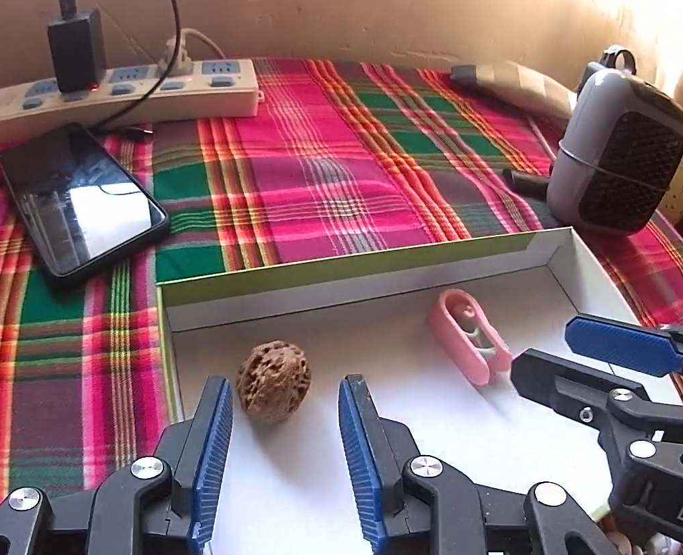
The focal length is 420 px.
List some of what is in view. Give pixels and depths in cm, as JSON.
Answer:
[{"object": "shallow white box", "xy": [419, 269], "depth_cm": 20.7}, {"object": "plaid cloth", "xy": [298, 174], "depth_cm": 27.0}, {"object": "white power strip", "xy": [152, 106], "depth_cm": 28.2}, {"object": "charger", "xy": [75, 50], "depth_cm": 24.2}]

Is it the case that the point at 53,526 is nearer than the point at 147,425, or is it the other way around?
the point at 53,526

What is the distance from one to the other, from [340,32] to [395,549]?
51.4 centimetres

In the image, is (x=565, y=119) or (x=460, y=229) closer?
(x=460, y=229)

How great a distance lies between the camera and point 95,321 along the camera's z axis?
6.78 inches

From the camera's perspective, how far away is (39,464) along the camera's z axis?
124 millimetres

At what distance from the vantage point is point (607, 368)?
21.2 centimetres

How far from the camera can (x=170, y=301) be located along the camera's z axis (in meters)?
0.16

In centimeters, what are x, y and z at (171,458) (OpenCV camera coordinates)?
(-3.6, 4.0, 7.9)

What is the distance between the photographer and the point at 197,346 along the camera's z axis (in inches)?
6.91

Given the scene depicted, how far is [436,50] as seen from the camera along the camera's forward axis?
494 millimetres

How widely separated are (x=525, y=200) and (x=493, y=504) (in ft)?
0.95

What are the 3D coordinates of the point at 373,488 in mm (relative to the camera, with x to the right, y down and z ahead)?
(7, 41, 74)

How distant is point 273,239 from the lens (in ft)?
0.75

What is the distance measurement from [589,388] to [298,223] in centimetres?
17.8

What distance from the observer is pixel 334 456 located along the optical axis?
6.18 inches

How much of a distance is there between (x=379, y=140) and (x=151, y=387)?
0.26m

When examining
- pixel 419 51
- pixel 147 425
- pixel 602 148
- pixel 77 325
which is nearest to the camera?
pixel 147 425
